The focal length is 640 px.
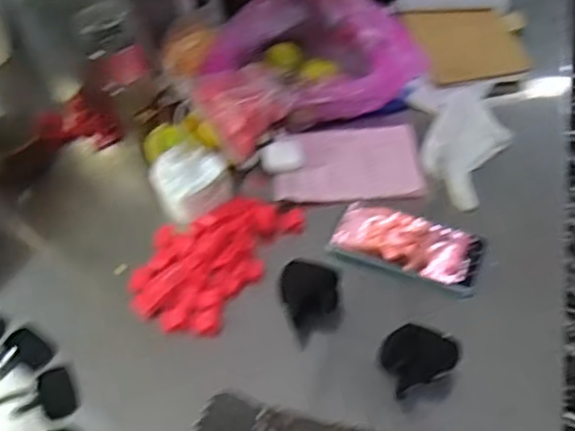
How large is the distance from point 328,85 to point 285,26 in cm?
17.9

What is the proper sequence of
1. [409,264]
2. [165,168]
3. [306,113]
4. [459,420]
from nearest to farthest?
[459,420]
[409,264]
[165,168]
[306,113]

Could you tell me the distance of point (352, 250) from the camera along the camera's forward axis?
691 millimetres

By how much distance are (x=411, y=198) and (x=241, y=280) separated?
0.223m

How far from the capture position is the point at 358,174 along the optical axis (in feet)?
2.563

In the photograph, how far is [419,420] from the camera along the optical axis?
0.609 meters

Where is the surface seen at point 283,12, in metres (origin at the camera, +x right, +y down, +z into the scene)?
(-0.006, -0.298, 0.932)

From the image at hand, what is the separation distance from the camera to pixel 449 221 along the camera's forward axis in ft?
2.363

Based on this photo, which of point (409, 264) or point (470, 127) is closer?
point (409, 264)

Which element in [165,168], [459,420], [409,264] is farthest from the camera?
[165,168]

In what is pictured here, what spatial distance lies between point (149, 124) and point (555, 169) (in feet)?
1.672

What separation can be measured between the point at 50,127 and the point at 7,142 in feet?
0.243

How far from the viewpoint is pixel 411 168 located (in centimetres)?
77.1

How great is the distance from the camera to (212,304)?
2.204 feet

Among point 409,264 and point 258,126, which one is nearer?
point 409,264

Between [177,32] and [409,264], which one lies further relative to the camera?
[177,32]

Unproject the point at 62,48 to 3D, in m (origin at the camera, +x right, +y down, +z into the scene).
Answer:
(-0.329, -0.244, 0.944)

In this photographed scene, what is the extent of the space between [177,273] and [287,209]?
140 millimetres

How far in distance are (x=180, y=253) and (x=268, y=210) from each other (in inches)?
4.24

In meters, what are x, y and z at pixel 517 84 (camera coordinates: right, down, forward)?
(0.317, -0.181, 0.866)

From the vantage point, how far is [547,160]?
770 millimetres

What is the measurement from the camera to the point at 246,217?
724 mm

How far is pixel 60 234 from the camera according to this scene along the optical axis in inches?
33.62
